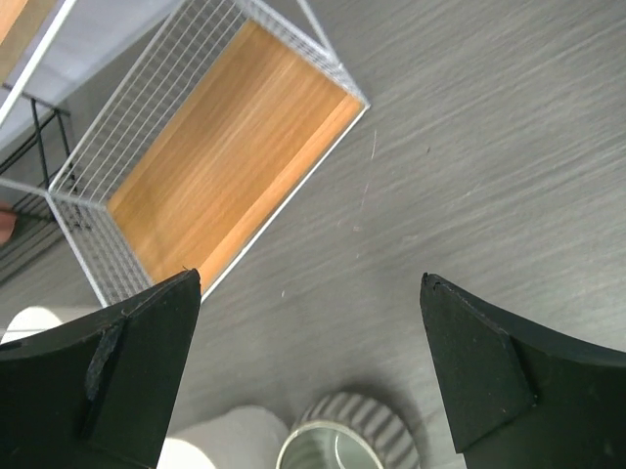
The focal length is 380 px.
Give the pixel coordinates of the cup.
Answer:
(352, 440)

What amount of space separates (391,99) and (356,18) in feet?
0.33

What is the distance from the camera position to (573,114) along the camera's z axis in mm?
291

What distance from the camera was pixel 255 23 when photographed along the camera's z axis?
42.0 centimetres

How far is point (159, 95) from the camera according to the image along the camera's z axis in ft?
1.56

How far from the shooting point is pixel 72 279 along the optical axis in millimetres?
493

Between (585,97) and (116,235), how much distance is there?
1.605ft

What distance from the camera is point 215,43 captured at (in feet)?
1.42

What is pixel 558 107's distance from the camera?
11.66 inches

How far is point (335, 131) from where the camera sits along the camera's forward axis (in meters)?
0.36

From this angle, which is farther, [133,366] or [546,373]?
[133,366]

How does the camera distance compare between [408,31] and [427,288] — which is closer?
[427,288]

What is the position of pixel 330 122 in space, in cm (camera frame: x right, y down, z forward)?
(1.5, -10.6, 36.4)

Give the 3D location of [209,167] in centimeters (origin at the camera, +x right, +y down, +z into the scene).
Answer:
(-11.3, -7.2, 41.4)

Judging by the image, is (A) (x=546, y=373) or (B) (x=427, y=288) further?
(B) (x=427, y=288)

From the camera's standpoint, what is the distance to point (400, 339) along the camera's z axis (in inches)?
12.49

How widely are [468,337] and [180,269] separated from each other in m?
0.36

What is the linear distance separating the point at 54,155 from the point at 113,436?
584 mm
